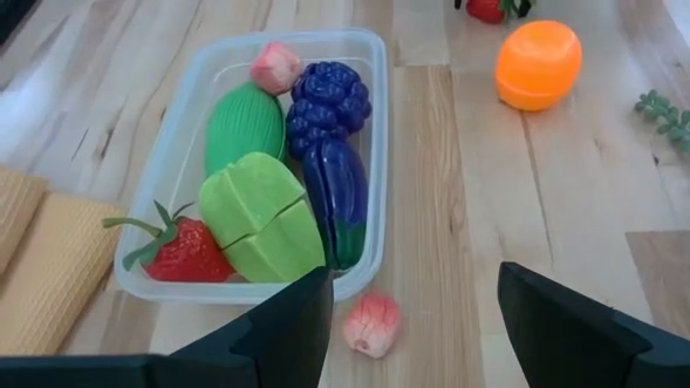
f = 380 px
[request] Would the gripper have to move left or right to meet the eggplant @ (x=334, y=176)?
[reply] Easy: left.
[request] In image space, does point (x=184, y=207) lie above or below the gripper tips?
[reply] Point (x=184, y=207) appears above the gripper tips in the frame.
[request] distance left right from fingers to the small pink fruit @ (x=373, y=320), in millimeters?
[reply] 13mm left, more or less.
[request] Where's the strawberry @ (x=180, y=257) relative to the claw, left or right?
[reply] Hmm, left.
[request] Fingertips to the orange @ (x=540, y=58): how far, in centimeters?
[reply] About 18.6cm straight-line.
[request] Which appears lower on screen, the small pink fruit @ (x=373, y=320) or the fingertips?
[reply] The small pink fruit @ (x=373, y=320) is lower in the 2D image.
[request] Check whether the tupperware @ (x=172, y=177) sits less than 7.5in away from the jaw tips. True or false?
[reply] True
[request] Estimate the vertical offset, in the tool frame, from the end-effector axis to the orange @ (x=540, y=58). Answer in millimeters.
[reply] Shift 67mm up.
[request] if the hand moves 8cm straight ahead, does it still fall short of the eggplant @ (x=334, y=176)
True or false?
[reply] True
